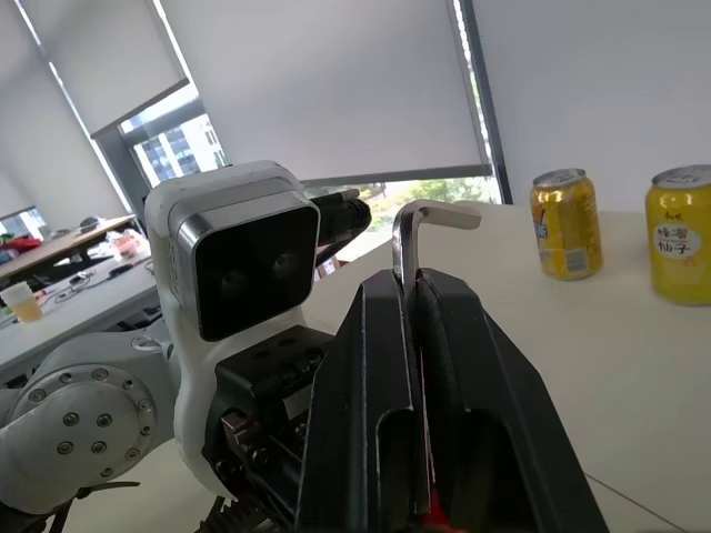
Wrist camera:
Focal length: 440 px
Find the depth of the loose hex key @ (406, 239). Roughly is fine. Answer in a sentence.
The camera is separated from the loose hex key @ (406, 239) by 10 cm.
Check whether the surface at (286, 483) lies at a greater depth than the surface at (219, 338). Answer yes or no.
no
Which is farther out, the surface at (532, 136) or the surface at (684, 200)? Answer in a sentence.
In this photo, of the surface at (532, 136) and the surface at (684, 200), the more distant one is the surface at (532, 136).
Do you think the surface at (444, 134) or the surface at (260, 211) is closer to the camera? Answer in a sentence.
In this photo, of the surface at (444, 134) and the surface at (260, 211), the one closer to the camera is the surface at (260, 211).
How far does the surface at (219, 338) sit from the loose hex key @ (406, 239)? Roughly is fine. Answer in a sentence.
The segment joining the loose hex key @ (406, 239) and the surface at (219, 338) has a length of 7 cm.
Is the surface at (500, 171) out past 50 cm from the camera? Answer yes or no.
yes
